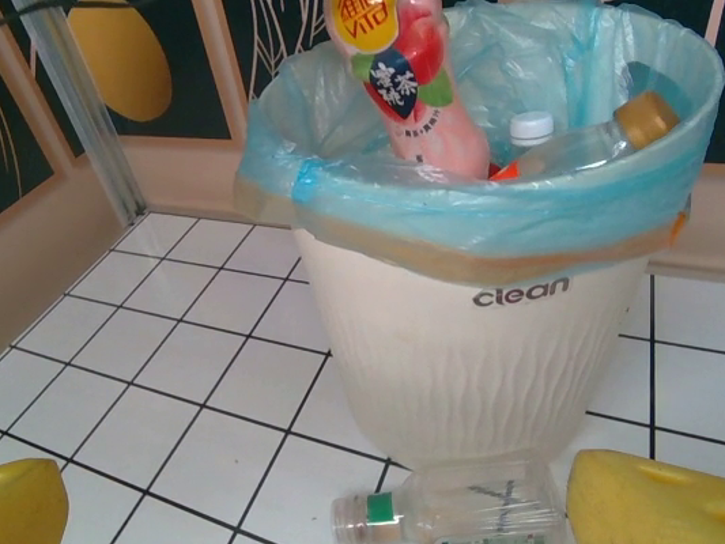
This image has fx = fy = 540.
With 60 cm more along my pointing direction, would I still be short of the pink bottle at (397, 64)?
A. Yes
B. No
B. No

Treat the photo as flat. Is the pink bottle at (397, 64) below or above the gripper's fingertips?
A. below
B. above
B. above

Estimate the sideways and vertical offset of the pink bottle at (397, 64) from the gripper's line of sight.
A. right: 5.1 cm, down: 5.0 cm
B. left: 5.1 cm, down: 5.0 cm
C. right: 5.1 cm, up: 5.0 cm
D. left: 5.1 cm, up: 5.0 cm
C. right: 5.1 cm, up: 5.0 cm

